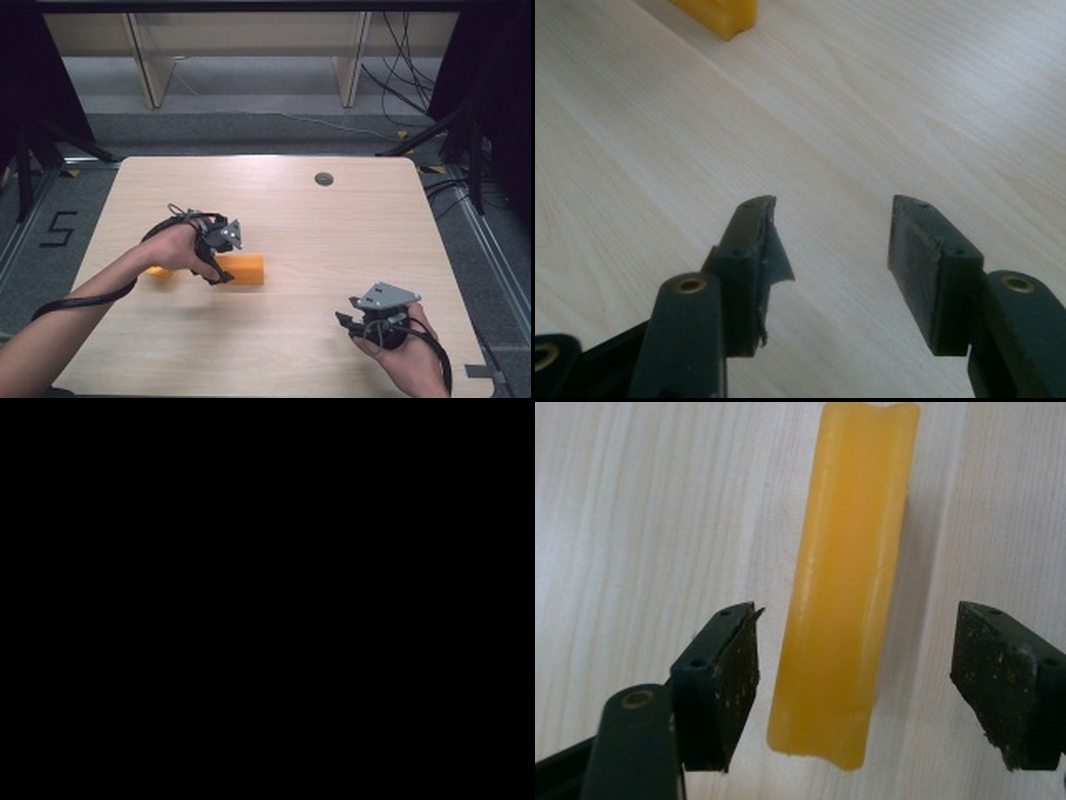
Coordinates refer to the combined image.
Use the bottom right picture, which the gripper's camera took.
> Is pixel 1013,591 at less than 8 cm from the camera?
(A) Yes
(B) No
B
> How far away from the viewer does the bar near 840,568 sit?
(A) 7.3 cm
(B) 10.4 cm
B
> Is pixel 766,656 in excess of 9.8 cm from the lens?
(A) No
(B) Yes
B
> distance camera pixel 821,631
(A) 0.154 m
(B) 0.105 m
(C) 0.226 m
B
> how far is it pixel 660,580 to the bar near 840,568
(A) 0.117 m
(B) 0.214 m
A
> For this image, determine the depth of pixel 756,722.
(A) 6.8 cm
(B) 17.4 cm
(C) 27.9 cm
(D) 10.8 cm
B
